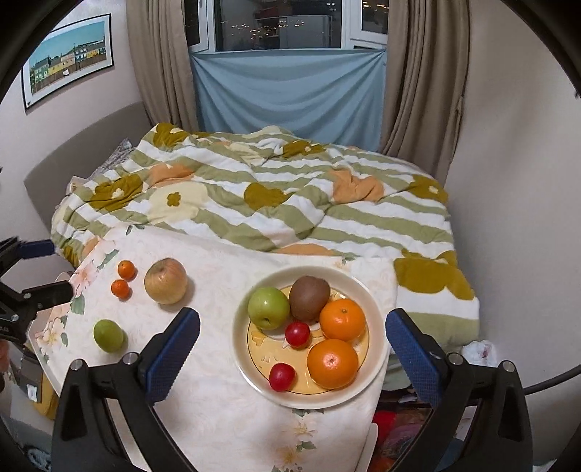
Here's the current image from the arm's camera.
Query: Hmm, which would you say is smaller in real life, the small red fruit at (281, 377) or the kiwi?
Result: small red fruit
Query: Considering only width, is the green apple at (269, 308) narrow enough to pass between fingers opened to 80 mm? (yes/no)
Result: Yes
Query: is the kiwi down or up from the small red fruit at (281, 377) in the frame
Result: up
